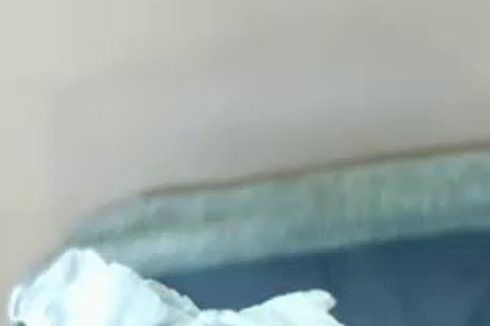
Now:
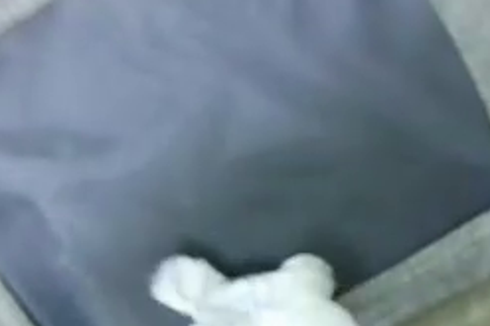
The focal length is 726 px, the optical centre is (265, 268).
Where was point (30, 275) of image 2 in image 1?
out of view
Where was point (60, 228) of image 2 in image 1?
out of view
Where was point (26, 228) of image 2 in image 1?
out of view
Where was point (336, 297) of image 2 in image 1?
out of view
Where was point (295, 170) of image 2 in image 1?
out of view
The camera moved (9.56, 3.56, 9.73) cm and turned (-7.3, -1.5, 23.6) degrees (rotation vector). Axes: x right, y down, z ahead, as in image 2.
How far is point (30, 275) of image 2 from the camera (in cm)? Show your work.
Same point in image 1: out of view, so can't triangulate
Depth by eye ≈ 28.6 cm
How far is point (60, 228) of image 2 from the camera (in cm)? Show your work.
Same point in image 1: out of view, so can't triangulate
Depth by eye ≈ 28.0 cm
